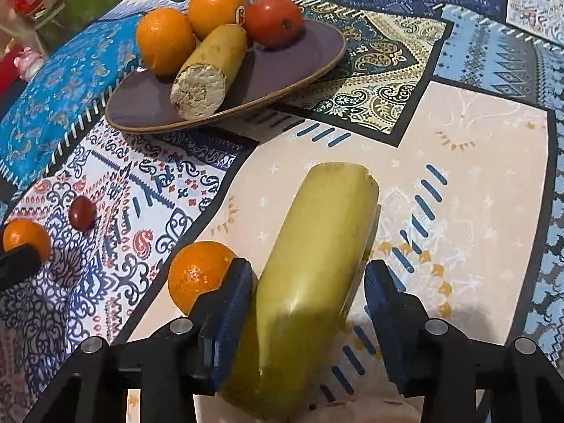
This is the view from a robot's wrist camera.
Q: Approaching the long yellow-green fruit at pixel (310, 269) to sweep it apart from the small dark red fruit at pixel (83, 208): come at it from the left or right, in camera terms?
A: left
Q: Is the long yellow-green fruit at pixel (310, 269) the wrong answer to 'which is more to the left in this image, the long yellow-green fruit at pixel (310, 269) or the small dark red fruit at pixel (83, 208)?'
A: yes
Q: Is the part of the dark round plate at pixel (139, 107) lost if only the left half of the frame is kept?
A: no
